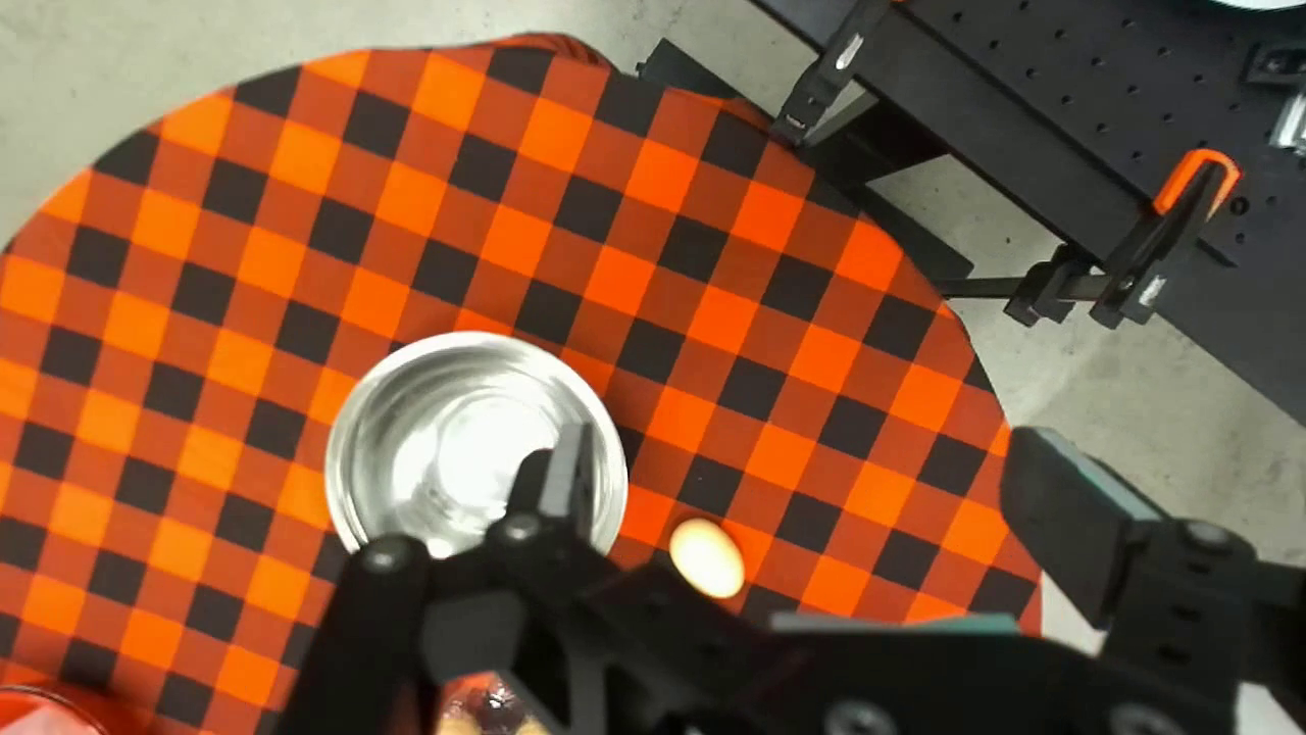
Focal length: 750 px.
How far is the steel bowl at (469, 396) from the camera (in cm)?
49.1
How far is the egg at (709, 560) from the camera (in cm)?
53.7
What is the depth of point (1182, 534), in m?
0.115
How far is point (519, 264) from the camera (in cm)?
55.2
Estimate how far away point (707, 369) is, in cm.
55.9
